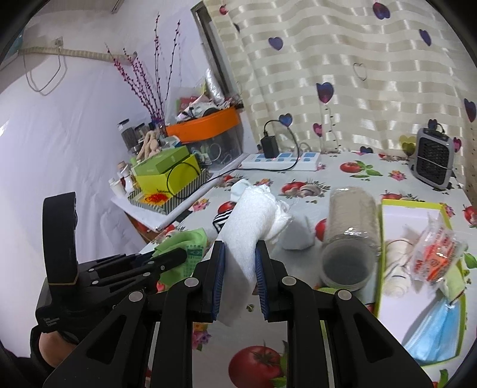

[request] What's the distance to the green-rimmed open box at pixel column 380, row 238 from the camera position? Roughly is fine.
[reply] Close to 0.19 meters.
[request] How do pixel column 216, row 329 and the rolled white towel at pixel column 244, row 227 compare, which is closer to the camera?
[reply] The rolled white towel at pixel column 244, row 227 is the nearer one.
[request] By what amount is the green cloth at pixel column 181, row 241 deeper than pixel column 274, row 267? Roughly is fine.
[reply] The gap is 0.11 meters.
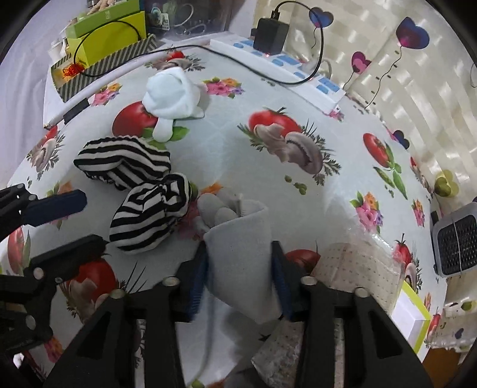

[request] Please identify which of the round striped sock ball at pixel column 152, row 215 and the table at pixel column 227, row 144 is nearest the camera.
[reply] The nearer one is the round striped sock ball.
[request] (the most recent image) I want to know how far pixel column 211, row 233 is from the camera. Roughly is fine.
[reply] Pixel column 211, row 233 sits about 0.10 meters away.
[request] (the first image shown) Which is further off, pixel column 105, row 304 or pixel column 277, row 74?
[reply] Pixel column 277, row 74 is the more distant one.
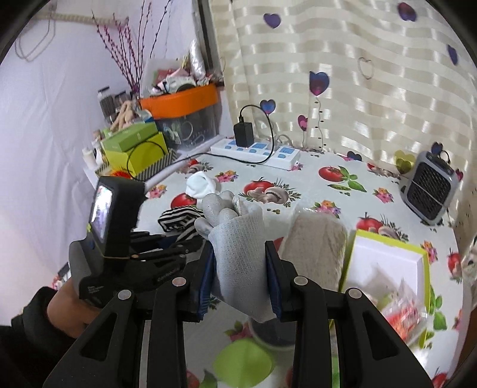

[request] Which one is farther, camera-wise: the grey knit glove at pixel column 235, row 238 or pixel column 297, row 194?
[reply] Pixel column 297, row 194 is deeper.
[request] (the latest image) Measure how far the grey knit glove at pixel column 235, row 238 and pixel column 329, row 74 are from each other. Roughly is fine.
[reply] Around 0.44 meters, point to point.
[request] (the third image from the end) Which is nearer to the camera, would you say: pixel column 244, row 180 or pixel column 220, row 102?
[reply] Pixel column 244, row 180 is closer.
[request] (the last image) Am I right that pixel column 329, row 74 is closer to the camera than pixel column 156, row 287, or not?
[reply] No
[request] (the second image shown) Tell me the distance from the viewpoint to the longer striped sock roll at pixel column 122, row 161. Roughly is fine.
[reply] It's about 0.12 meters away.
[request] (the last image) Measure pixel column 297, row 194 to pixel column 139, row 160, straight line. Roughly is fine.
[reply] Somewhere around 0.45 meters.
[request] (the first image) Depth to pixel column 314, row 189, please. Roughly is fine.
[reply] Around 0.40 meters.
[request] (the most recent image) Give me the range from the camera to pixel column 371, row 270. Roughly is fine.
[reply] Looks like 0.20 meters.
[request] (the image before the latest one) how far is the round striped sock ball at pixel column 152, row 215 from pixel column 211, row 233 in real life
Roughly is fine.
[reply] approx 0.04 meters
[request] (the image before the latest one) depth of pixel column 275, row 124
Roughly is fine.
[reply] Close to 0.20 meters.
